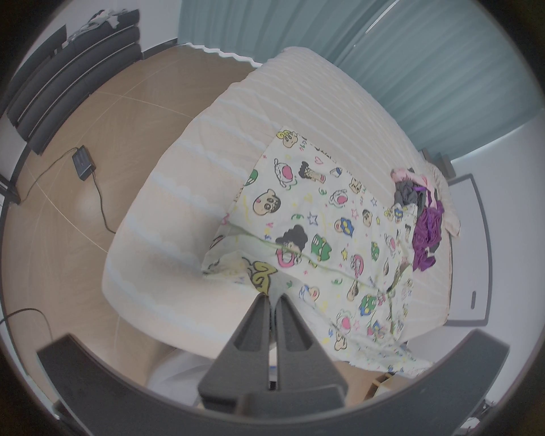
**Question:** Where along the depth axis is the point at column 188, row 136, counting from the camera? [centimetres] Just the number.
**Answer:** 22.1

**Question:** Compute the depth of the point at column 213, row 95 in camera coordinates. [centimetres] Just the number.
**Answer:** 76.9

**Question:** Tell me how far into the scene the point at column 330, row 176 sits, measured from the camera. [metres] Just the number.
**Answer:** 0.309

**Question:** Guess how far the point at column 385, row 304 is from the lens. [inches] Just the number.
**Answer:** 10.9

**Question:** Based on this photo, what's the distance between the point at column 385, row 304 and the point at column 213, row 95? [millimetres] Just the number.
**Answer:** 1329

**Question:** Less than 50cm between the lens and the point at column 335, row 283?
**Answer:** Yes.

